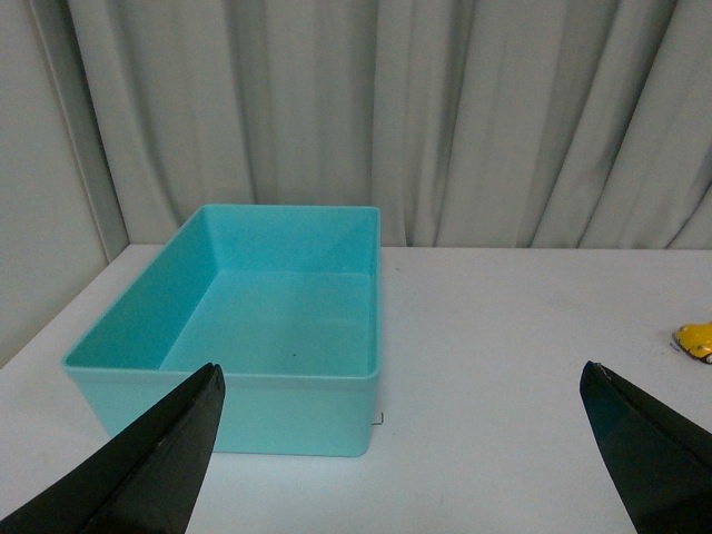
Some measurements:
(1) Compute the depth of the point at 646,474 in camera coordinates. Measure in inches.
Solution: 3.2 in
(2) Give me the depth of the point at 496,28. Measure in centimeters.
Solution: 51.1 cm
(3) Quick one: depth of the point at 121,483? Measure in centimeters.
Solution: 6.5 cm
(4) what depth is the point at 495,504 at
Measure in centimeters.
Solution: 34.2 cm
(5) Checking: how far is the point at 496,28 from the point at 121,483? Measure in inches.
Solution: 22.9 in
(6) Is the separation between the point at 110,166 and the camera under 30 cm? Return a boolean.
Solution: False
